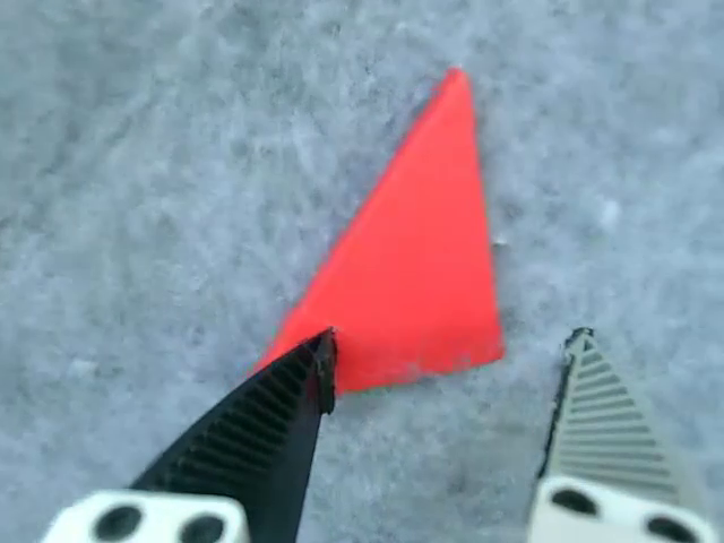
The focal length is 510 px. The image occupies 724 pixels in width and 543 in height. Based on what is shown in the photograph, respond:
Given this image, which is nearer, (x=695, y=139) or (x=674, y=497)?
(x=674, y=497)

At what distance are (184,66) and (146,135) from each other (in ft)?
0.055

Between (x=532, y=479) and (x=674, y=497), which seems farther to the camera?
(x=532, y=479)

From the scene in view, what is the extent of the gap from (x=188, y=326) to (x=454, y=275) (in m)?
0.066

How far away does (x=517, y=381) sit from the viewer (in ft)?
0.435

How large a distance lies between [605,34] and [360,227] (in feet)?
0.203

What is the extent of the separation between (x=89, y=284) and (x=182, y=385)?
34 millimetres

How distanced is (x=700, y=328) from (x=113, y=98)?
0.145 meters

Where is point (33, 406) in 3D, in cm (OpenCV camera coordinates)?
(-8.7, 3.5, 13.6)

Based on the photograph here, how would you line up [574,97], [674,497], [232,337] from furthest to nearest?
[232,337], [574,97], [674,497]

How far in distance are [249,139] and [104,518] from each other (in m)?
0.074

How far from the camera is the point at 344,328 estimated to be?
0.397ft

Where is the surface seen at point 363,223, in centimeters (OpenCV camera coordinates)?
(0.1, -1.1, 11.1)

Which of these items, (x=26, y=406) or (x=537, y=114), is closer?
(x=537, y=114)

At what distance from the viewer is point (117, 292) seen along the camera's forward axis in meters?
0.123

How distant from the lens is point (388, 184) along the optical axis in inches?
4.24

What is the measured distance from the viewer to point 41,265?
12.0 cm

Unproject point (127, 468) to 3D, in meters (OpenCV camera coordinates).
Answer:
(-0.065, 0.055, 0.144)

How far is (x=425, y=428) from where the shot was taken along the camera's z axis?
0.455 ft

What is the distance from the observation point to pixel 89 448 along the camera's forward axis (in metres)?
0.141

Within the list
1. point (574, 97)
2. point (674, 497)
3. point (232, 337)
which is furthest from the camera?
point (232, 337)

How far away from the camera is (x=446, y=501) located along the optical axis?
0.149 meters

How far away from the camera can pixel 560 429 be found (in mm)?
90
